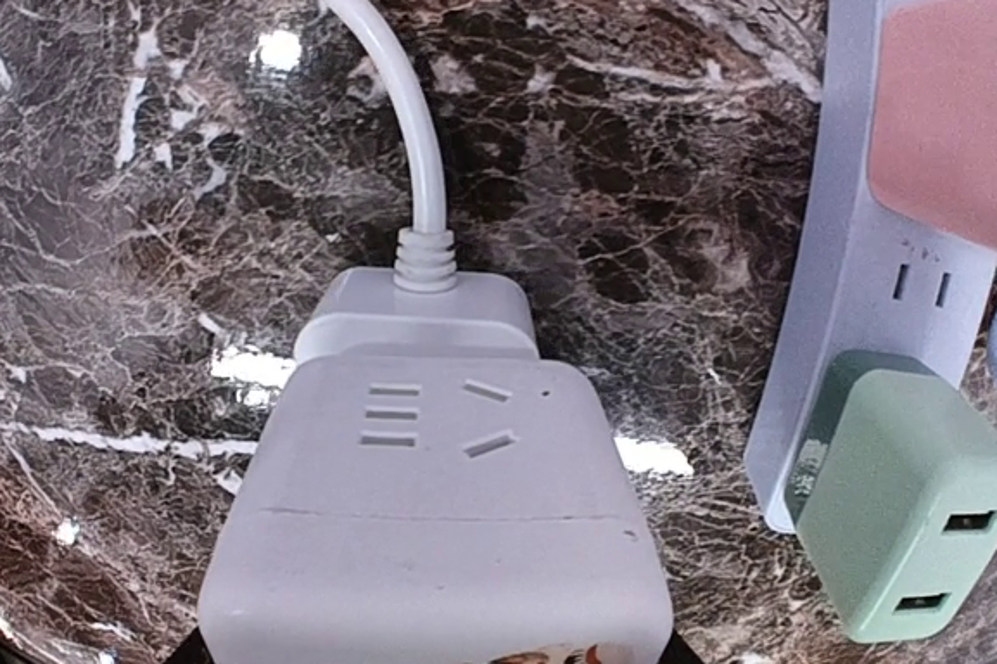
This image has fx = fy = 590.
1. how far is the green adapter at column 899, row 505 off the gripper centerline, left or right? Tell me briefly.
That's 2.9 inches right.
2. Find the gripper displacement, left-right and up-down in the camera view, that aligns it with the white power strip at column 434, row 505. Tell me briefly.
Shift it 0.0 inches left and 1.4 inches up.
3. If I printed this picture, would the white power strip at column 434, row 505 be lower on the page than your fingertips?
No.
